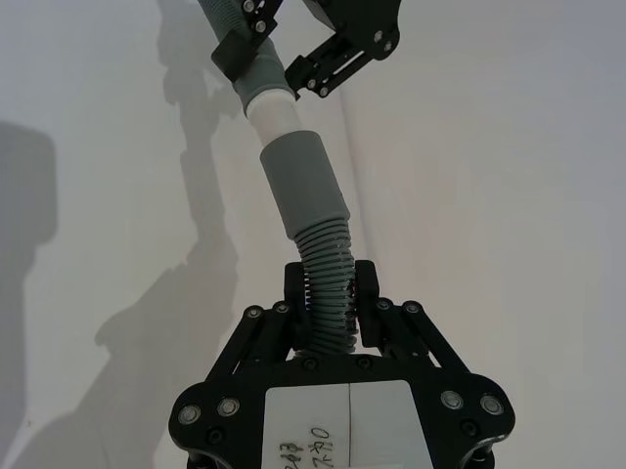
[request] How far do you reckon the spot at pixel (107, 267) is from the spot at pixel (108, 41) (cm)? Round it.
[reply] 12 cm
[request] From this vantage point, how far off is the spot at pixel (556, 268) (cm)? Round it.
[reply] 40 cm
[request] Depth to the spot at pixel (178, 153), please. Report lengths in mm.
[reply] 225 mm
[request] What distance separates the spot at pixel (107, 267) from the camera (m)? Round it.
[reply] 0.17 m
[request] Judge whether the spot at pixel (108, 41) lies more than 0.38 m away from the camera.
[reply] no
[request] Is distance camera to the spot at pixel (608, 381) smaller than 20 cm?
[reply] no
